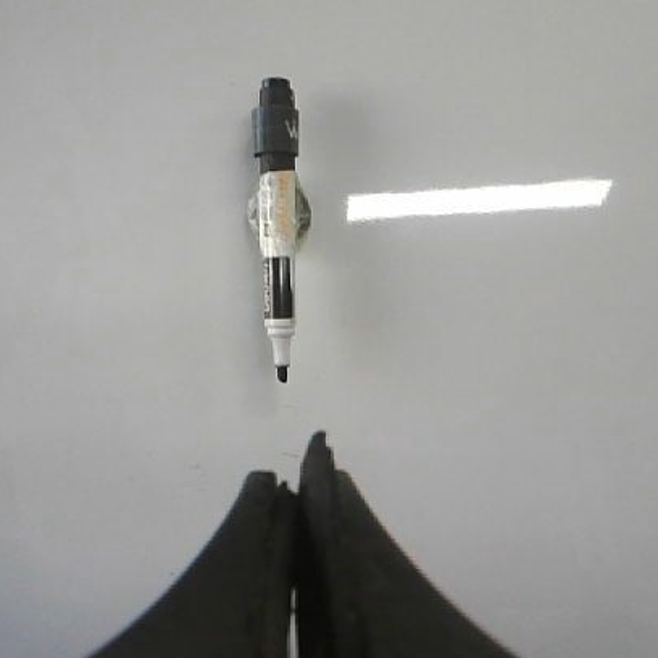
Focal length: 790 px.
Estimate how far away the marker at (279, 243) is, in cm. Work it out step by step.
True span ≈ 13.4 cm
Opposite edges: (279, 78), (279, 379)
Span in the image = 379 - 78 = 301 px
Distance from the camera = focal length × true span / span in the image = 790 × 13.4 / 301 = 35.2 cm
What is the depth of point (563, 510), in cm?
39.5
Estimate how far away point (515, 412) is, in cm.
38.9
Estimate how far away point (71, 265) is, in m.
0.38
